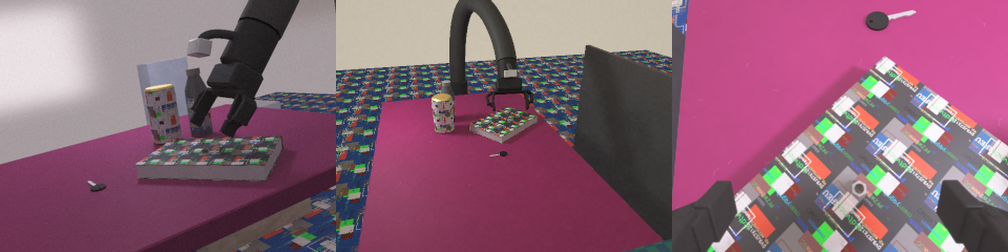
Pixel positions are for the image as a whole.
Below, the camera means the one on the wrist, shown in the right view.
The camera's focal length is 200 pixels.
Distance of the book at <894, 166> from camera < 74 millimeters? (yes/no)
No.
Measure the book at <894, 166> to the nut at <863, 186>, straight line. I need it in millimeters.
28
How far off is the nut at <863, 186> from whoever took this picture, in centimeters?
14.1
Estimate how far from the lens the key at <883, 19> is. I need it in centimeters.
22.4
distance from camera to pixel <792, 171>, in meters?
0.149
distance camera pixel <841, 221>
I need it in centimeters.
13.9
